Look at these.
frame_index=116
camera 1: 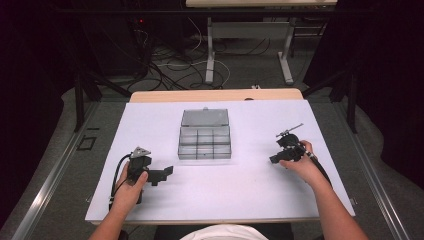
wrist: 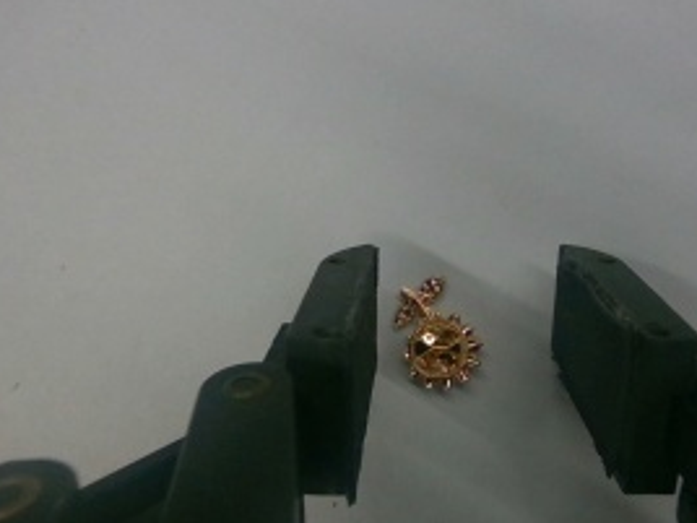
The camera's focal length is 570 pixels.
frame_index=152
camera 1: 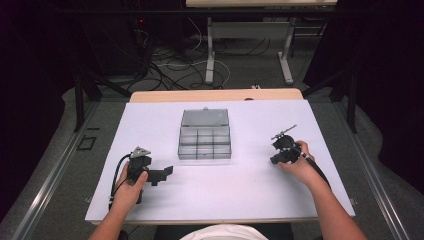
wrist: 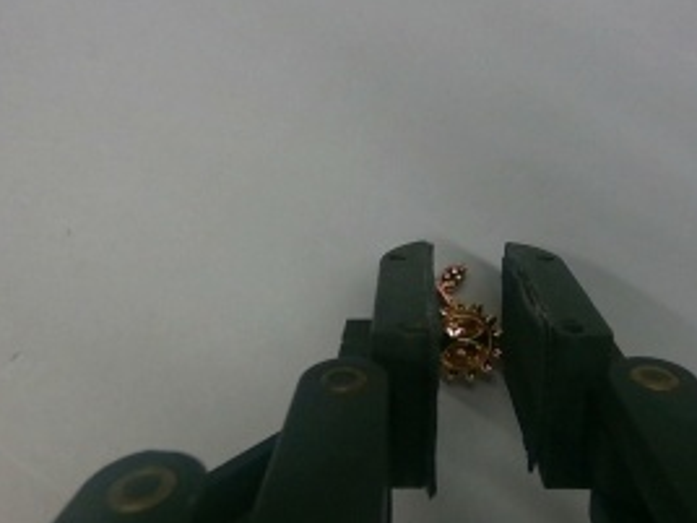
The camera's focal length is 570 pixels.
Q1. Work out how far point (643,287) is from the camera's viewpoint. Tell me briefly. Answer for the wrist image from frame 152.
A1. Point (643,287) is at a depth of 10cm.

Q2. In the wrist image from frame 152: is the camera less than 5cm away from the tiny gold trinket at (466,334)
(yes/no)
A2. No

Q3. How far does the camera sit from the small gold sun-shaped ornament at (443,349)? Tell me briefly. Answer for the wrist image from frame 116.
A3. The depth of the small gold sun-shaped ornament at (443,349) is 11cm.

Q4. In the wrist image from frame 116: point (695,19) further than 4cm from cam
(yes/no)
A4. Yes

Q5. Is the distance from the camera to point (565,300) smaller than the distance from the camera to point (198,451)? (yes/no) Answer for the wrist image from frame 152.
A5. Yes

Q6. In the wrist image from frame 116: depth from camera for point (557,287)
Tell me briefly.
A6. Point (557,287) is at a depth of 10cm.

